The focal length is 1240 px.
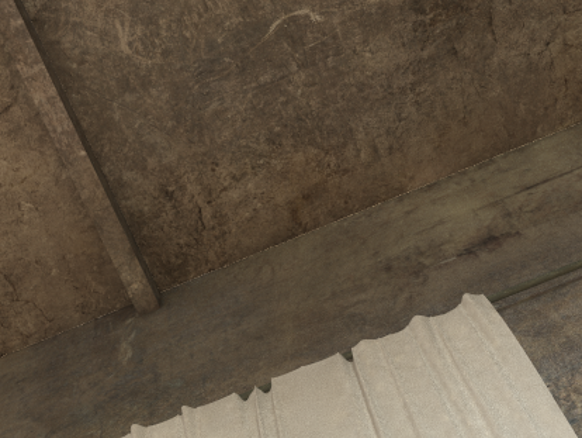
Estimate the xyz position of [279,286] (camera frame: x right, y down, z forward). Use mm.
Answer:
(-95, 529, 9955)

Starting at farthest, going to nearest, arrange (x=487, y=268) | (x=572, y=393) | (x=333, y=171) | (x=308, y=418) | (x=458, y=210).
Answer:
(x=333, y=171)
(x=458, y=210)
(x=487, y=268)
(x=308, y=418)
(x=572, y=393)

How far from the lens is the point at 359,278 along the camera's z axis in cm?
949

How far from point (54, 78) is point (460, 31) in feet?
10.6

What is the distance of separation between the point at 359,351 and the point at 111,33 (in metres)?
3.67

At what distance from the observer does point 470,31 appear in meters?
10.5

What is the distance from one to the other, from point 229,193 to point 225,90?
2.71ft

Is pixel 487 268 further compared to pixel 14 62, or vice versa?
pixel 14 62

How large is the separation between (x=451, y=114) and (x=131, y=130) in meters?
2.63

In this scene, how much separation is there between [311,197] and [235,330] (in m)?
1.73

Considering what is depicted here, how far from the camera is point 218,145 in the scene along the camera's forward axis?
10554 mm

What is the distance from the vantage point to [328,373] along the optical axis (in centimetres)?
782

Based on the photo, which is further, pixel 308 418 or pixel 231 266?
pixel 231 266

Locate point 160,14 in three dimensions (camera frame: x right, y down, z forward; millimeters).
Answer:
(-996, -1520, 10215)

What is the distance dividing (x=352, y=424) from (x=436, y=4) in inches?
173

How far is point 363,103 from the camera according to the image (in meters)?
10.6

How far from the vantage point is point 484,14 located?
34.3ft

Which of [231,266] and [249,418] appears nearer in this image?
[249,418]

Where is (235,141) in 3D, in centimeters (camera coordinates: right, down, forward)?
(-45, -60, 1055)

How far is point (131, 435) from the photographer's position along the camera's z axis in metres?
7.98

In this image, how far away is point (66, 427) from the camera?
8.99m

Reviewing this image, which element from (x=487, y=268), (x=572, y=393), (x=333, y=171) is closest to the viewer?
(x=572, y=393)

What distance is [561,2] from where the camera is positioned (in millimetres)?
10475
